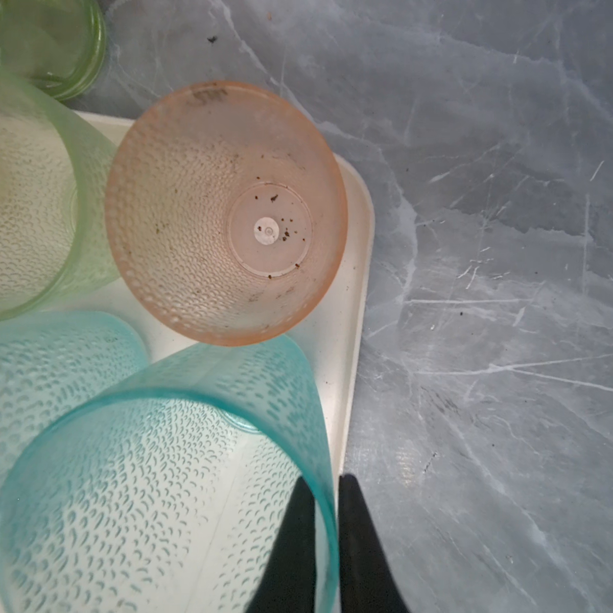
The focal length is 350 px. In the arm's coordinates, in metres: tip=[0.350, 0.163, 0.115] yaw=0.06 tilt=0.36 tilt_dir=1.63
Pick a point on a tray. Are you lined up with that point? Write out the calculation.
Tray: at (328, 333)
Where the gripper would land: (328, 373)
Offset right in the picture ≈ 0.000 m
Offset up in the picture ≈ 0.021 m
Picture right, in the arm's axes = (cos(yaw), sin(yaw)) = (cos(0.06), sin(0.06)) = (0.998, 0.060)
Picture up, in the arm's axes = (-sin(yaw), cos(yaw)) = (-0.060, 0.998)
Move = offset right * picture right + offset up * picture up = 0.000 * (0.998, 0.060) + 0.021 * (-0.060, 0.998) = (-0.001, 0.021) m
New position = tip + move = (0.350, 0.163) + (-0.001, 0.021) = (0.349, 0.184) m
Length of the move = sqrt((-0.001)^2 + 0.021^2) = 0.021 m
Lined up (within 0.02 m)? 0.021 >= 0.02, so no
